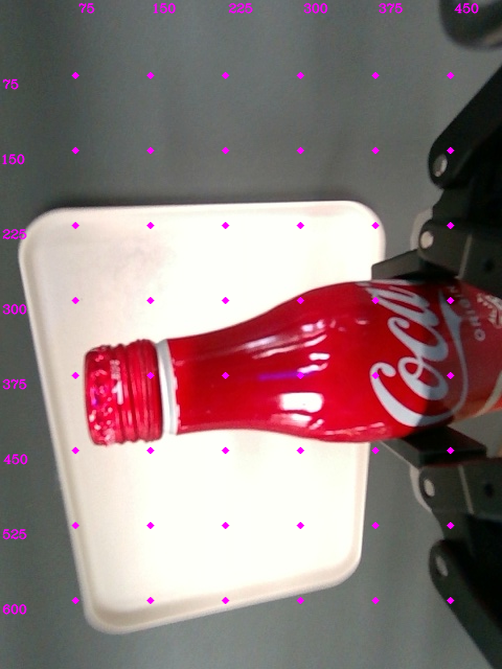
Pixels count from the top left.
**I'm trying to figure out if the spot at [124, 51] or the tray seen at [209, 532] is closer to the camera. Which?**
The spot at [124, 51].

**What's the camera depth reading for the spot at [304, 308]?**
Approx. 0.114 m.

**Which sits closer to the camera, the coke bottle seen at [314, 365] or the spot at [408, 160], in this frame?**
The coke bottle seen at [314, 365].

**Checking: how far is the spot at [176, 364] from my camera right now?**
Approx. 0.105 m.

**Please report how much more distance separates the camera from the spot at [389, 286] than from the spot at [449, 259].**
Approx. 0.025 m.

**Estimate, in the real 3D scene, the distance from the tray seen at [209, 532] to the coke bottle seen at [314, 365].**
Approx. 0.327 m.

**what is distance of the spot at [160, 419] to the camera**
Approx. 0.104 m.

